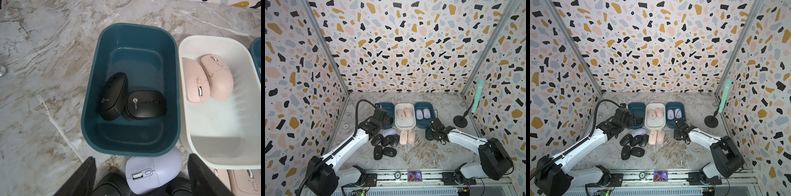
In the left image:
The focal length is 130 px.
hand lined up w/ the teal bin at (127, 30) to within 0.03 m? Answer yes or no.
no
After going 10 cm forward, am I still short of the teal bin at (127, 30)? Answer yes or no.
yes
